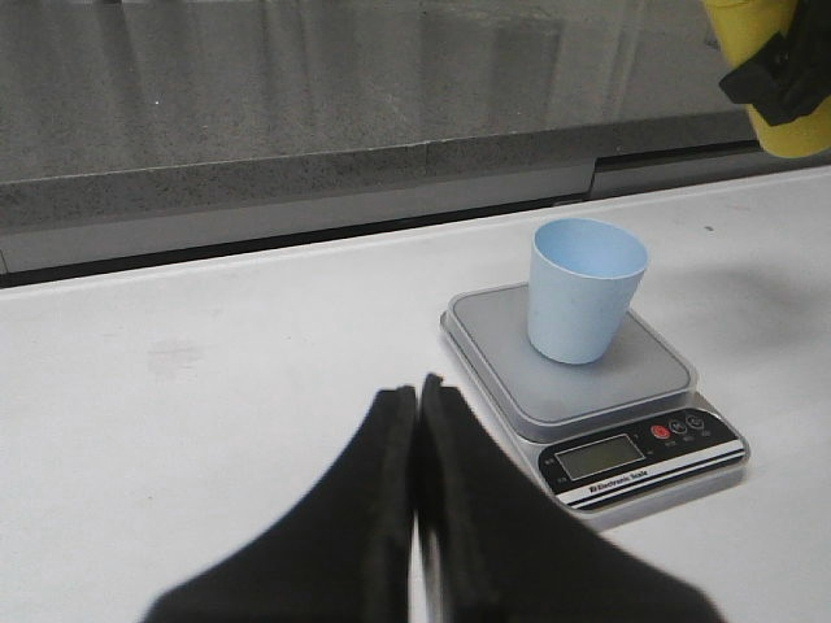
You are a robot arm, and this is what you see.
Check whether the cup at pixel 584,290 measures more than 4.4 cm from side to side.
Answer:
Yes.
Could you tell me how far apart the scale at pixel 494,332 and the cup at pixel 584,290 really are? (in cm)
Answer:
9.5
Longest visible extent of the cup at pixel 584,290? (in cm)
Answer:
10.2
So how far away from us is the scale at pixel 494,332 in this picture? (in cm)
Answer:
47.2
